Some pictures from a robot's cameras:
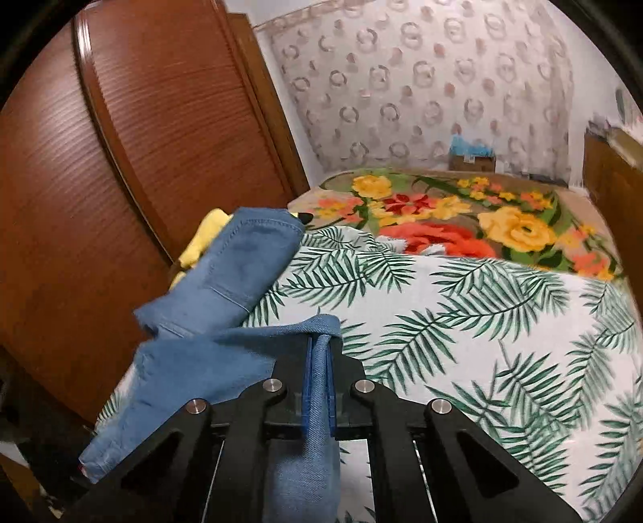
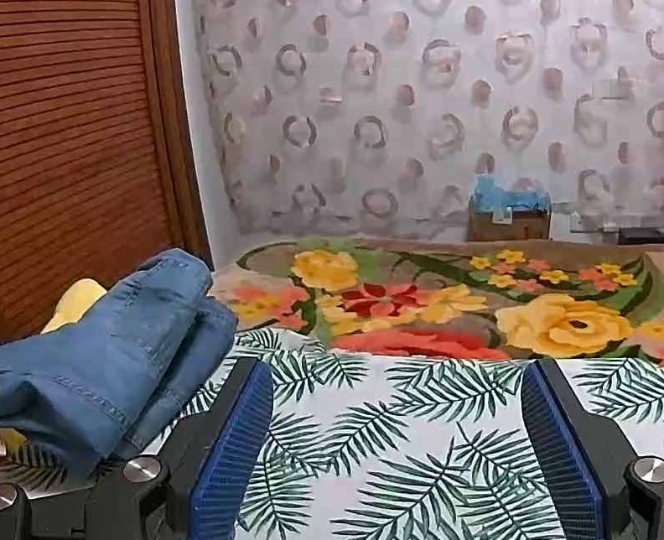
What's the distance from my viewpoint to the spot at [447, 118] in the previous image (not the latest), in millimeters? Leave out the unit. 1319
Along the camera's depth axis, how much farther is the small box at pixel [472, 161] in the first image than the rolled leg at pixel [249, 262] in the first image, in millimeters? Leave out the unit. 1103
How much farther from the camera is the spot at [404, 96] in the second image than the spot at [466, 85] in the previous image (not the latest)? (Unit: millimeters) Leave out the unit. 921
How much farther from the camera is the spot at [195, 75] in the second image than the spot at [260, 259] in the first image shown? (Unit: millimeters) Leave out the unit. 1822
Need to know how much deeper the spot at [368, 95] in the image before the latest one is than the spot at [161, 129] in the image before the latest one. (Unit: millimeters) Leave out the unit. 727
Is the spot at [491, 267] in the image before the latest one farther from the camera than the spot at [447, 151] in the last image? No
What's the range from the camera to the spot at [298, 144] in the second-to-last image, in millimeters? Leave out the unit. 1799
